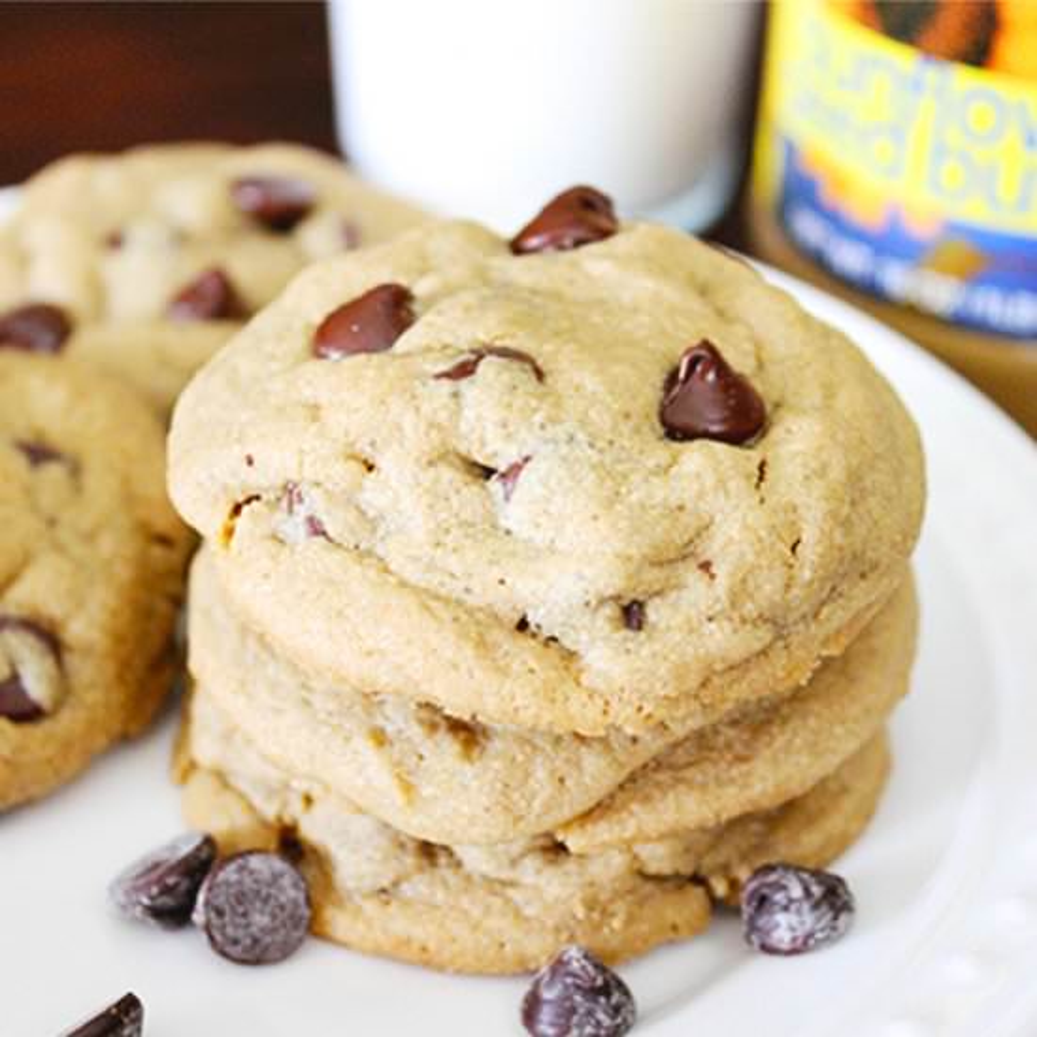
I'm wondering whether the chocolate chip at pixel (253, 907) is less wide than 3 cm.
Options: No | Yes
Yes

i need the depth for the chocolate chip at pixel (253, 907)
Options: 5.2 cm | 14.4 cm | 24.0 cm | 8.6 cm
24.0 cm

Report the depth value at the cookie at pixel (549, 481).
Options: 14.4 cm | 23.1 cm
23.1 cm

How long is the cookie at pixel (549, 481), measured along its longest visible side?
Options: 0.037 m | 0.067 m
0.067 m

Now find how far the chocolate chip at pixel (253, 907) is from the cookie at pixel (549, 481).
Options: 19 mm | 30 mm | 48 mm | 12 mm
48 mm

